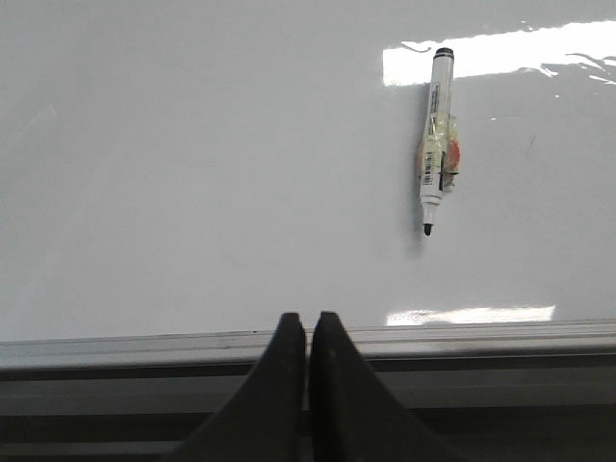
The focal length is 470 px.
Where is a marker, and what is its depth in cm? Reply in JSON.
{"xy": [439, 103], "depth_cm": 34.0}
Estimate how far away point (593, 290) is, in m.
0.314
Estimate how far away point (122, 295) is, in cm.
34.0
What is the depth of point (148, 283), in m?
0.341
